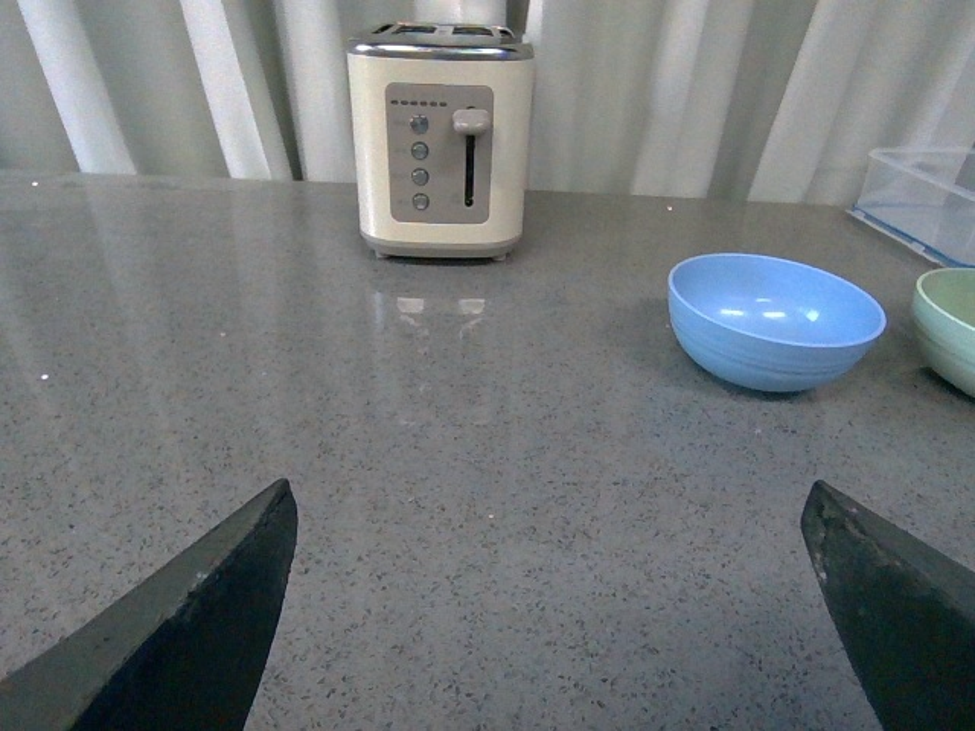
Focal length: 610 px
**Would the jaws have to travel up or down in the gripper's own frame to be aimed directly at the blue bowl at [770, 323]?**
down

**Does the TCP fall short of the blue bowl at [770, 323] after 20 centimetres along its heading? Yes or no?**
yes

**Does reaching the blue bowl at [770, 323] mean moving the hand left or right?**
right

